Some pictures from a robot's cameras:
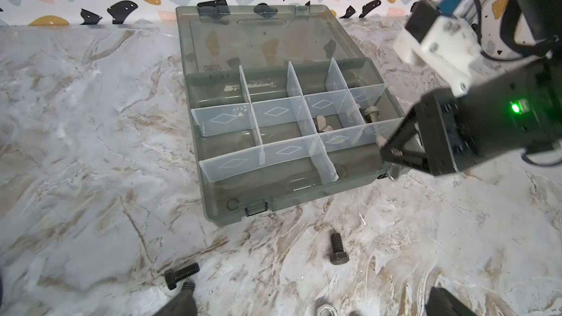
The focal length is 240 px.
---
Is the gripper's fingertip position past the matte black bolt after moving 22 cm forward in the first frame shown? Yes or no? yes
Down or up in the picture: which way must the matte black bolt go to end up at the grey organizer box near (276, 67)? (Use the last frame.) up
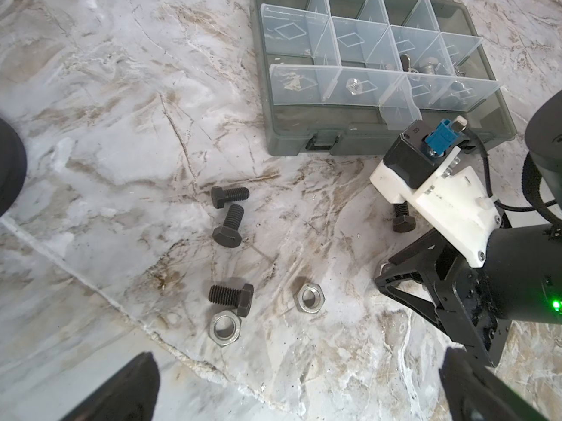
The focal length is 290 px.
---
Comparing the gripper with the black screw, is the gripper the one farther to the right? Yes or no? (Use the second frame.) yes
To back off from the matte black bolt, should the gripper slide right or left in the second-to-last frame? left
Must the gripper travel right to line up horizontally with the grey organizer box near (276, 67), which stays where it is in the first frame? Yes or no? no
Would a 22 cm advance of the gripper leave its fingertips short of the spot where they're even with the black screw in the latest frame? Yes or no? no
